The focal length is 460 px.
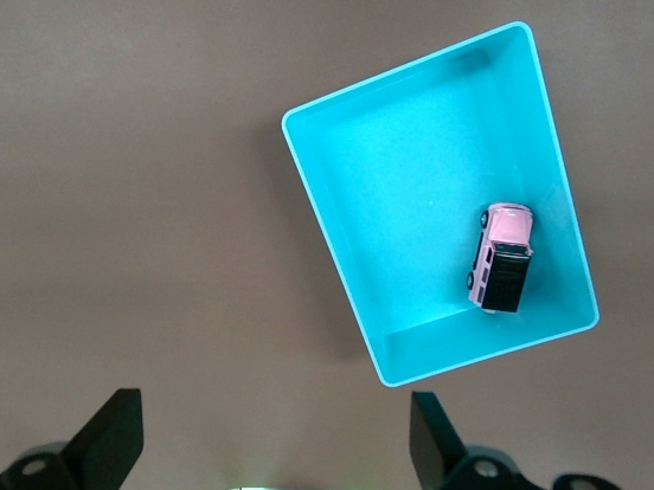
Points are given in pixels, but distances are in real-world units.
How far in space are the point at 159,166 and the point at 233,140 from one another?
99 millimetres

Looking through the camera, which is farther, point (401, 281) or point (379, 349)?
point (401, 281)

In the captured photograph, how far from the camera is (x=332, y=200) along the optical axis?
0.56m

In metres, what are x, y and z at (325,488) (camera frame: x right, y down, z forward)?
(-0.003, 0.363, 0.688)

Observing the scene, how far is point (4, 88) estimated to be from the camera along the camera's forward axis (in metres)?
0.53

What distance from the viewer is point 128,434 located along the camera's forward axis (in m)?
0.14

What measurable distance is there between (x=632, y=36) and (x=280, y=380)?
59.1cm

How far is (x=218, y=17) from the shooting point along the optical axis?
504 millimetres

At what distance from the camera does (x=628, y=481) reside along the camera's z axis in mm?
671

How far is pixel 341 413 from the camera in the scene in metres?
0.65

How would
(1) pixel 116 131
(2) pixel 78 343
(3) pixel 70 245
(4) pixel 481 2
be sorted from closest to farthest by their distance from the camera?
(4) pixel 481 2 < (1) pixel 116 131 < (3) pixel 70 245 < (2) pixel 78 343

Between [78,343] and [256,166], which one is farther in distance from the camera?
[78,343]

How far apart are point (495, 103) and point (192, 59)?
1.148 feet

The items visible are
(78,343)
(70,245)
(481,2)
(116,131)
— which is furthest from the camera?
(78,343)

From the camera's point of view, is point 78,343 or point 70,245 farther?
point 78,343

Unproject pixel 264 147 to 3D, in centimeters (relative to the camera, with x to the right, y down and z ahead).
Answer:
(-7.5, -11.7, 54.5)

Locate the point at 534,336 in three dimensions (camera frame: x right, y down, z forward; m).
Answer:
(0.227, 0.100, 0.509)

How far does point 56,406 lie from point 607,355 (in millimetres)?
772

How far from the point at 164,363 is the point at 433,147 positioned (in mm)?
459

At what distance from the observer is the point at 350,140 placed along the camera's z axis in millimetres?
538

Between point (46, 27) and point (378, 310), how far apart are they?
523 millimetres

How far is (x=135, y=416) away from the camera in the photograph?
0.477 feet

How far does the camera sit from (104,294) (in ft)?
1.98
